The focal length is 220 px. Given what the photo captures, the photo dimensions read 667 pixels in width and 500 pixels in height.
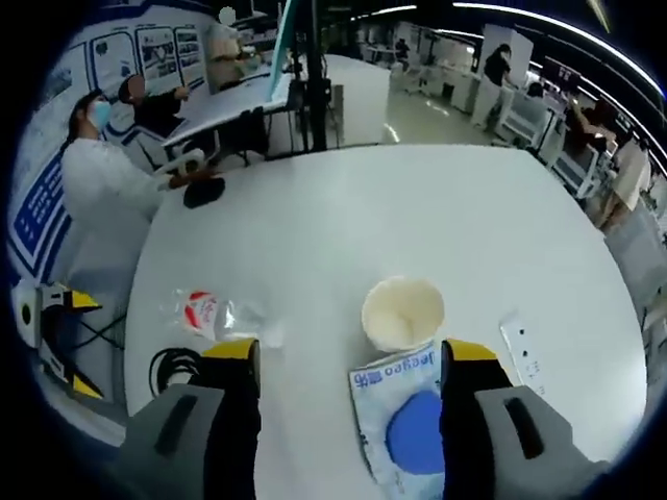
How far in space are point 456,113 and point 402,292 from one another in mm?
4059

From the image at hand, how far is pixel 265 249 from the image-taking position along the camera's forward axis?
0.305m

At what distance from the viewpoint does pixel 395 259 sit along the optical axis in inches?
11.60

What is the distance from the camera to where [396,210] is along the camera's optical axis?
13.81 inches

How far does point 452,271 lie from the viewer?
28.2cm

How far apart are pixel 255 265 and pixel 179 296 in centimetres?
13.5

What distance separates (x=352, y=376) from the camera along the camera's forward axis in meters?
0.194

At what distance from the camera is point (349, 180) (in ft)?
1.312

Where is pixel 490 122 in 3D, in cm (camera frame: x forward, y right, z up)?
(244.9, 222.0, 186.1)

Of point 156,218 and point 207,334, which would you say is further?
point 156,218

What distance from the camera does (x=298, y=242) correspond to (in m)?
0.313

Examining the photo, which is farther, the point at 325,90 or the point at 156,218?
the point at 325,90

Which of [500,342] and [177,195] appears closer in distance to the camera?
[500,342]

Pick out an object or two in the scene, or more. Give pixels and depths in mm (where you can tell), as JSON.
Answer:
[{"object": "empty cup", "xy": [401, 311]}, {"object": "packet", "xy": [409, 426], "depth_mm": 156}]

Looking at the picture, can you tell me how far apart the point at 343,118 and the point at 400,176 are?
1.545 metres

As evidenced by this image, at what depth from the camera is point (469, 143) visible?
7.235 feet

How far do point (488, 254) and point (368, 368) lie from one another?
25.3 centimetres

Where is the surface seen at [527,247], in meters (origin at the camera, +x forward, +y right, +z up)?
(0.305, 0.339, -0.007)
